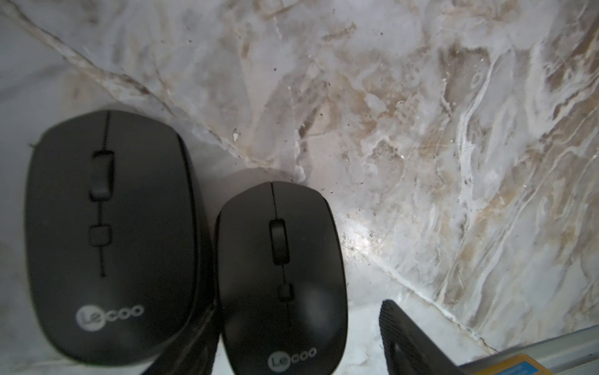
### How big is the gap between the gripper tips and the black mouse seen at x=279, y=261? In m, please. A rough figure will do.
0.03

